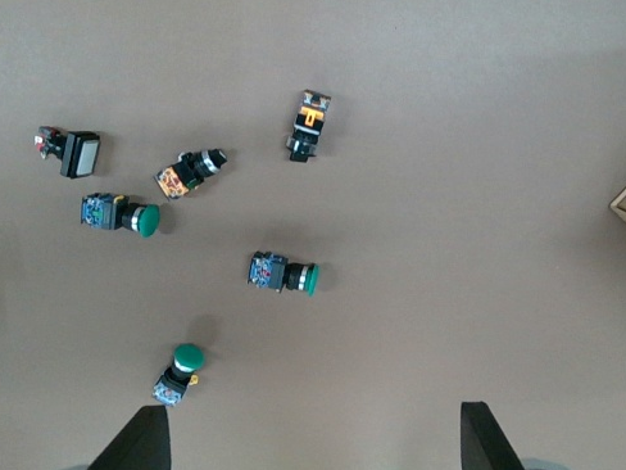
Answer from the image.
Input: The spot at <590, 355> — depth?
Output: 60.6 cm
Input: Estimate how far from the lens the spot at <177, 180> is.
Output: 55.4 cm
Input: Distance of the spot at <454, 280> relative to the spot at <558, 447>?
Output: 29.0 cm
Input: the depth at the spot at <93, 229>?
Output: 60.7 cm
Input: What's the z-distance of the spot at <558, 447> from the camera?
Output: 64.9 cm
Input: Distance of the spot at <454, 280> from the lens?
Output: 59.1 cm
